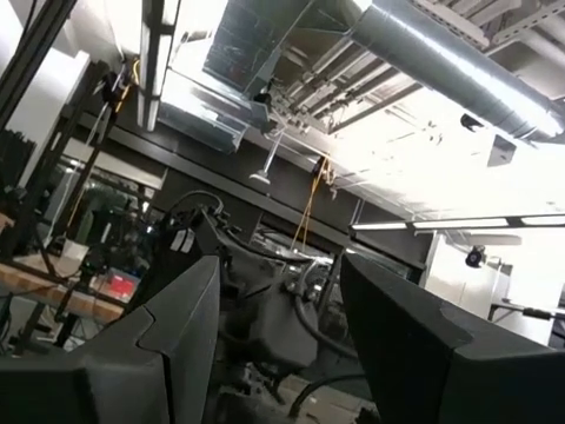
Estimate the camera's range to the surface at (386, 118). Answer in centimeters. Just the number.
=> 380.2
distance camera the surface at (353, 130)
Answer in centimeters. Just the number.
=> 419.3
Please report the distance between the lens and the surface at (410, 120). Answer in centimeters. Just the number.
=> 372.7
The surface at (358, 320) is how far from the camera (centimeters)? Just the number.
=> 9.5
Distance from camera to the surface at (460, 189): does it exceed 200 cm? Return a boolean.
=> true
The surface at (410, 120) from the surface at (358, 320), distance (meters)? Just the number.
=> 3.925
